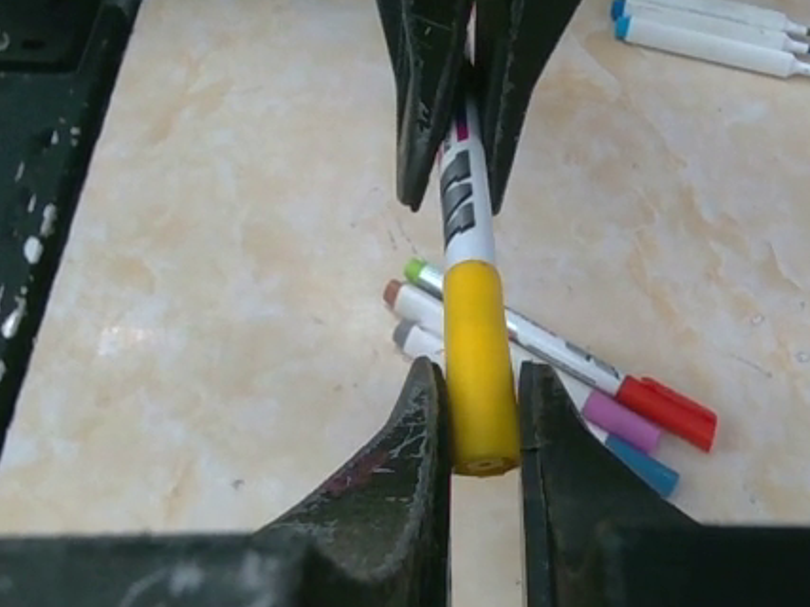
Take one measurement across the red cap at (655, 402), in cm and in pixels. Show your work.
Real span ≈ 4.0 cm
Opposite edges: (620, 384), (714, 434)
Span in pixels = sqrt((714 - 620)^2 + (434 - 384)^2) = 106 px
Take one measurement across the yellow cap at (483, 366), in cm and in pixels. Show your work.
Real span ≈ 1.1 cm
Opposite edges: (445, 371), (511, 364)
Span in pixels = sqrt((511 - 445)^2 + (371 - 364)^2) = 66 px
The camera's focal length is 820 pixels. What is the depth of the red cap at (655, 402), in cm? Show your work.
Depth = focal length * real span / span in pixels = 820 * 4.0 / 106 = 30.9 cm
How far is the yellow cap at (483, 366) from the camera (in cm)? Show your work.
Depth = focal length * real span / span in pixels = 820 * 1.1 / 66 = 13.7 cm
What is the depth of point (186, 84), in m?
0.39
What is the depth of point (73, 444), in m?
0.30
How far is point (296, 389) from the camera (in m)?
0.32
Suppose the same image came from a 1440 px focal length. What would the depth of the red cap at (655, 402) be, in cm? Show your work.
Depth = focal length * real span / span in pixels = 1440 * 4.0 / 106 = 54.3 cm
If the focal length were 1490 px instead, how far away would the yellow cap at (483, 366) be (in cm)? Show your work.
Depth = focal length * real span / span in pixels = 1490 * 1.1 / 66 = 24.8 cm
